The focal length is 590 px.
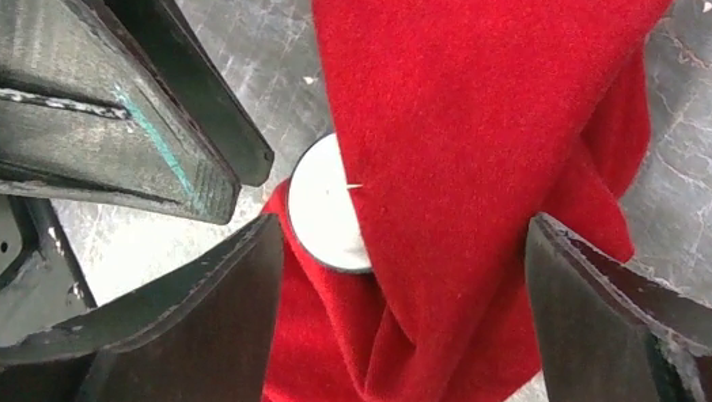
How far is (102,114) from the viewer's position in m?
0.150

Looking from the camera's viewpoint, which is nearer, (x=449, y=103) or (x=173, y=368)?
(x=173, y=368)

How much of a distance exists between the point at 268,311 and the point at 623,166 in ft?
0.375

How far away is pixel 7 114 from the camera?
0.501ft

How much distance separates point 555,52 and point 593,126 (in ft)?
0.100

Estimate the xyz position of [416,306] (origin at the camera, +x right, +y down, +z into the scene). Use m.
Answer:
(0.016, 0.027, 0.155)

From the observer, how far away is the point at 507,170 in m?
0.147

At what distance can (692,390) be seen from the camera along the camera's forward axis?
0.061m

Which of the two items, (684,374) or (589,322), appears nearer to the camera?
(684,374)

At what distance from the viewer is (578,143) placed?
0.514 ft

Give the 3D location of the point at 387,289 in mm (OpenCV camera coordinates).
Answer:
(9, 24, 159)

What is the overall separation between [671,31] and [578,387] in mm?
132

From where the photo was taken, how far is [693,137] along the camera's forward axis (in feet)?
0.577

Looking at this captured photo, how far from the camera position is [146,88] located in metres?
0.149

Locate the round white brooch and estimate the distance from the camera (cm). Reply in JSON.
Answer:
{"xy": [328, 224], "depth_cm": 17.2}

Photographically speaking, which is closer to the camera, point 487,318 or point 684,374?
point 684,374

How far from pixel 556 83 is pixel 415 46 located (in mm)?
41

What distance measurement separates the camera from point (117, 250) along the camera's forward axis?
301 mm
